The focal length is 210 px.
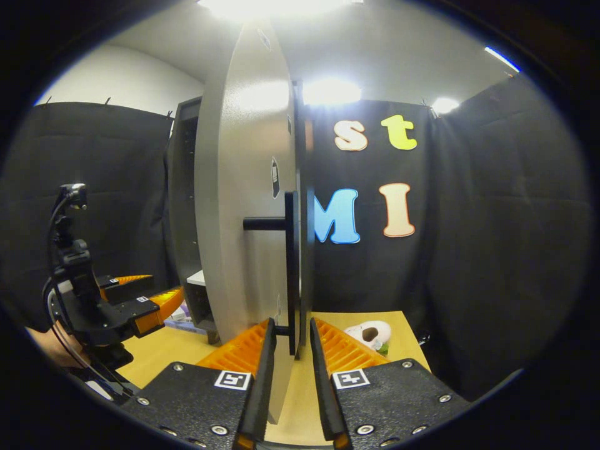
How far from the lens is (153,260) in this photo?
990 mm

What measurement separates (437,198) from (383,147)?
42.1 centimetres

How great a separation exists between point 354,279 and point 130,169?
1485 mm

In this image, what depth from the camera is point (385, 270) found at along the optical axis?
88.7cm

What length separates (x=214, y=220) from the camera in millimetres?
98

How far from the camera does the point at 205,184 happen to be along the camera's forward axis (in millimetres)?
96

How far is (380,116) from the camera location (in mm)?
960

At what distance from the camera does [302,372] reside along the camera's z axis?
454 mm

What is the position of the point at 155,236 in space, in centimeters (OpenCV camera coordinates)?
(-91.6, 7.8, 103.5)

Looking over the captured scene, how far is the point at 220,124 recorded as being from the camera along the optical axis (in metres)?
0.09

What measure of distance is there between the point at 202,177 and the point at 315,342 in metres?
0.12

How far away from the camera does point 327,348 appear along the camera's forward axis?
91 mm

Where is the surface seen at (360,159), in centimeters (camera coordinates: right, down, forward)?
(31.8, -39.2, 96.5)

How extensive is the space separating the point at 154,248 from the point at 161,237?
98 millimetres

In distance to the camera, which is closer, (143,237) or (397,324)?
(397,324)

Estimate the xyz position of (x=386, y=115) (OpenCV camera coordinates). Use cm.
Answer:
(52.6, -74.3, 95.4)

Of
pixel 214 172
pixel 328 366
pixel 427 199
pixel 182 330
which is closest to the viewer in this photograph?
pixel 328 366

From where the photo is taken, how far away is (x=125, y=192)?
0.84m

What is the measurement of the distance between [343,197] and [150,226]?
45.89 inches

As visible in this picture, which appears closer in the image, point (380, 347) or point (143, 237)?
point (380, 347)

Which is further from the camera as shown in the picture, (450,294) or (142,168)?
(142,168)

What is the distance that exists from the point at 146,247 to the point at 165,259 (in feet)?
0.56

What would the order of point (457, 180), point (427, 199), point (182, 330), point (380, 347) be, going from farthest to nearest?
point (427, 199), point (457, 180), point (182, 330), point (380, 347)
